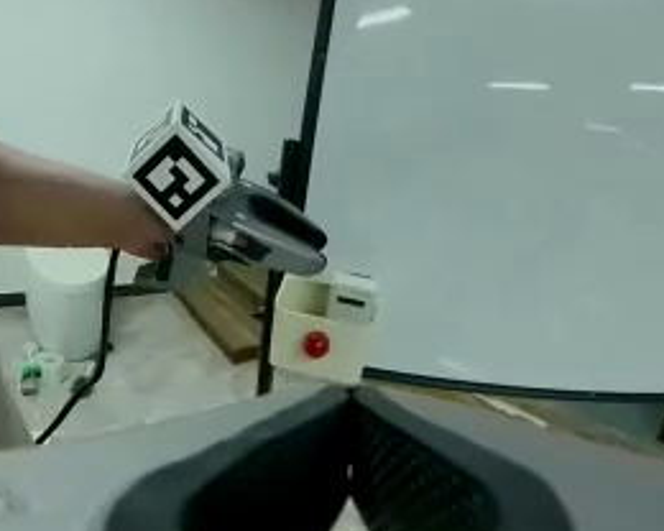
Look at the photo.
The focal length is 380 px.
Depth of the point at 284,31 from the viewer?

2.51 m

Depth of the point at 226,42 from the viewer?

2.28 m

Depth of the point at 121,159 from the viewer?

2.16 m

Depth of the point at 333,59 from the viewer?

0.45 m

